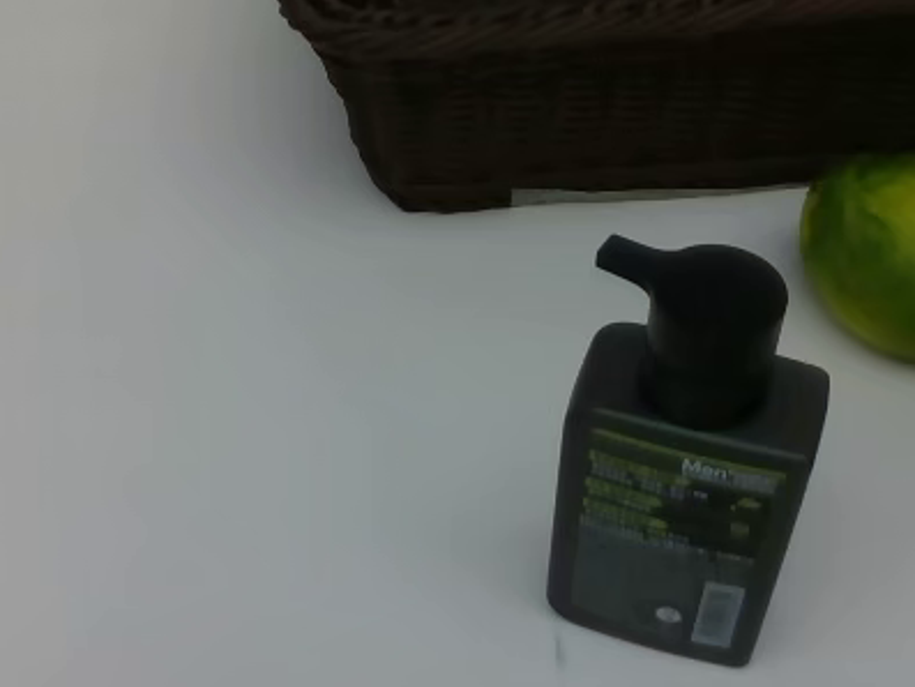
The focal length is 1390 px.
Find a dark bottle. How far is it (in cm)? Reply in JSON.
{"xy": [694, 429], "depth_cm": 34.7}
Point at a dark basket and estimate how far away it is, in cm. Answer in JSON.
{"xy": [531, 19], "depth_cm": 45.7}
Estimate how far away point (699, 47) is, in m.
0.476
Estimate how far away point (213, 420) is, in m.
0.471
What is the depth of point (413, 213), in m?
0.539
